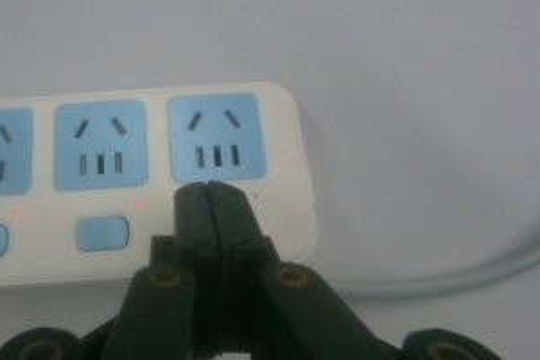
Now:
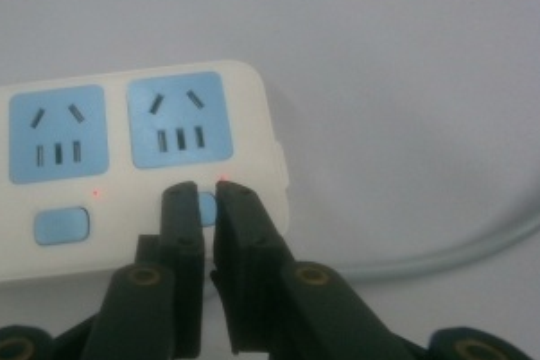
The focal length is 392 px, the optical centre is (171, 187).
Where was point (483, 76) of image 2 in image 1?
[505, 106]
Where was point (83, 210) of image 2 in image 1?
[123, 219]
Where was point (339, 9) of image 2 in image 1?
[368, 35]
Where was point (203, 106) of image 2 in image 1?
[239, 126]
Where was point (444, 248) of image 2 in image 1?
[460, 271]
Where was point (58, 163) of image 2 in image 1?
[100, 173]
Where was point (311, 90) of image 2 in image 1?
[338, 112]
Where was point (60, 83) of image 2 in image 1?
[103, 96]
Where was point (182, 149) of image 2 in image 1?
[218, 166]
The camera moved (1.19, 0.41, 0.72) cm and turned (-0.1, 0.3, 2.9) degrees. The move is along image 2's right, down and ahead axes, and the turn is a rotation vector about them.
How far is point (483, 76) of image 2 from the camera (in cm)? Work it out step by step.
Match in image 1: (505, 106)
Lens distortion: small
Corrected for the turn = (505, 106) rotated by (0.1, -0.3, -2.9) degrees = (497, 89)
Shift in x = 497 - 483 = 14 px
Pixels from centre = 497 - 171 = 326 px
Depth = (focal length · move right - pixels from centre · move ahead) / shift = (392 · 1.19 - 326 · 0.72) / 14 = (466.48 - 234.72) / 14 = 231.76 / 14 = 16.6 cm
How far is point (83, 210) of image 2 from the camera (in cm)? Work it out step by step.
Match in image 1: (123, 219)
Lens distortion: small
Corrected for the turn = (123, 219) rotated by (0.1, -0.3, -2.9) degrees = (123, 221)
Shift in x = 123 - 83 = 40 px
Pixels from centre = 123 - 171 = -48 px
Depth = (focal length · move right - pixels from centre · move ahead) / shift = (392 · 1.19 - (-48) · 0.72) / 40 = (466.48 - (-34.56)) / 40 = 501.04 / 40 = 12.5 cm
